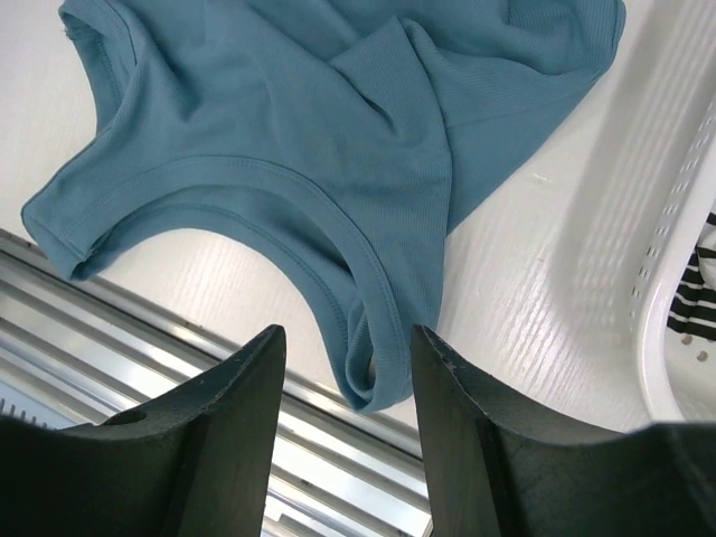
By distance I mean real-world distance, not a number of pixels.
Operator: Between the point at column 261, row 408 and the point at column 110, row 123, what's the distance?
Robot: 25.6 cm
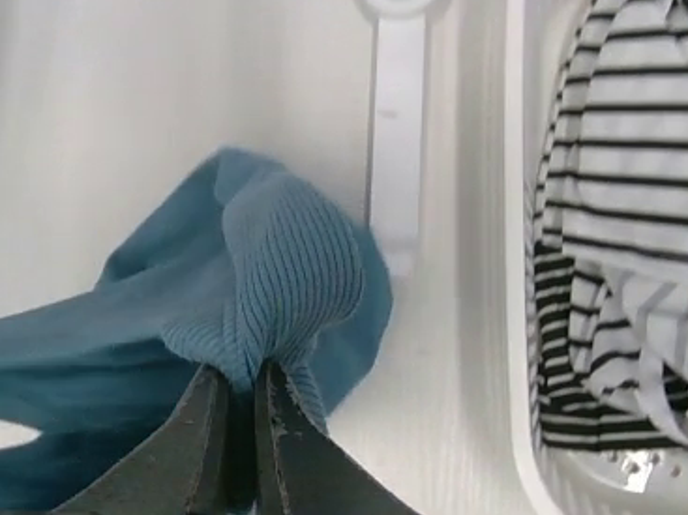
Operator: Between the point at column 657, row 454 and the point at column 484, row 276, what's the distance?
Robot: 13.6 cm
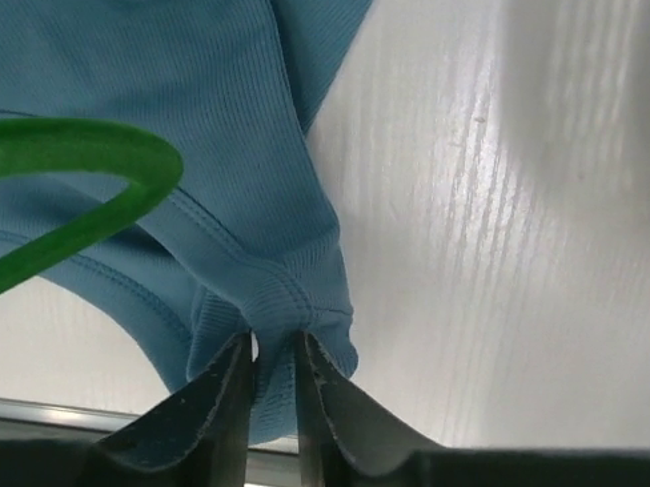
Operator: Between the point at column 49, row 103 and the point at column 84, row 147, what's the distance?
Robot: 9.6 cm
